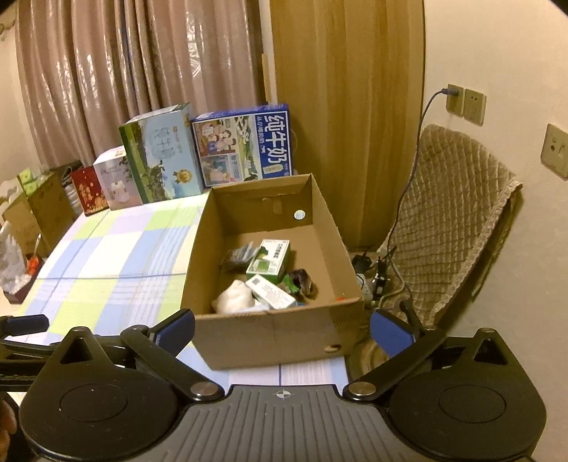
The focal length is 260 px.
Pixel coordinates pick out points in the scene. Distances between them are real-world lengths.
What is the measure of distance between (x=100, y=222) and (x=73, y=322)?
1.357 ft

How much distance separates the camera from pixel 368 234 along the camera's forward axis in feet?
3.63

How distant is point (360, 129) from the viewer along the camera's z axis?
84.0 centimetres

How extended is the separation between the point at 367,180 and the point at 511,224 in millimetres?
559

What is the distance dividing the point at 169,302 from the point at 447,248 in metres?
0.71

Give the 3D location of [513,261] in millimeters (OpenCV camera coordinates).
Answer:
(567, 64, 483)

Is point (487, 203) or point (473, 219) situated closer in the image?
point (487, 203)

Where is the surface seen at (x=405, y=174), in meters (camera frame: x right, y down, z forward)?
(0.468, -0.224, 0.954)

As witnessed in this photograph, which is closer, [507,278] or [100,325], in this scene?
[100,325]

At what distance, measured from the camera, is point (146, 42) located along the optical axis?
115.6cm

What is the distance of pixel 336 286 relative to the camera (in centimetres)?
44.2

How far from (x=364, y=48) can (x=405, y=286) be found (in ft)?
2.64

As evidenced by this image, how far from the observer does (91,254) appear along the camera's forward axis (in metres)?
0.61

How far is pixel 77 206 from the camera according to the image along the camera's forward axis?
4.617ft

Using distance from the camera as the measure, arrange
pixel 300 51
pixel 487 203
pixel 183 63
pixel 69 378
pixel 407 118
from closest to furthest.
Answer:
pixel 69 378 < pixel 487 203 < pixel 300 51 < pixel 407 118 < pixel 183 63

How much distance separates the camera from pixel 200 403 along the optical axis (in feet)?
0.16

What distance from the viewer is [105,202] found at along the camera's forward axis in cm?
77.9

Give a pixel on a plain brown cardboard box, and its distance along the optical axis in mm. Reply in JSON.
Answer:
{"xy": [269, 336], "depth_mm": 306}
